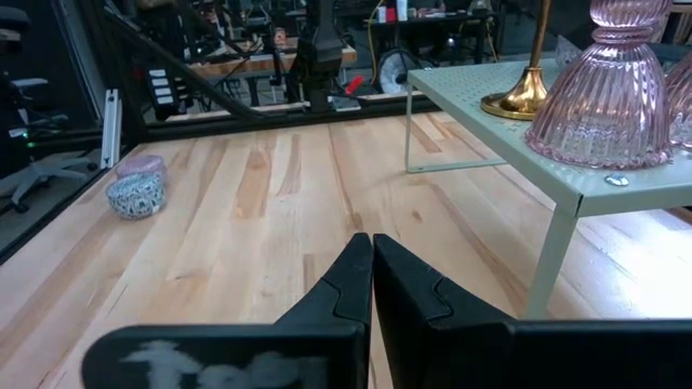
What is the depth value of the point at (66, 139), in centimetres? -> 69.4
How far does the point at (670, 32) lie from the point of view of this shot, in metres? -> 3.165
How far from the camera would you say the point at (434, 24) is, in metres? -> 3.466
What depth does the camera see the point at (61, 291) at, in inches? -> 12.8
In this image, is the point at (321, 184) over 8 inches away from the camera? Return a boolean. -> True
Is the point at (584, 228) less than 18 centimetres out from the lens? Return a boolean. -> False
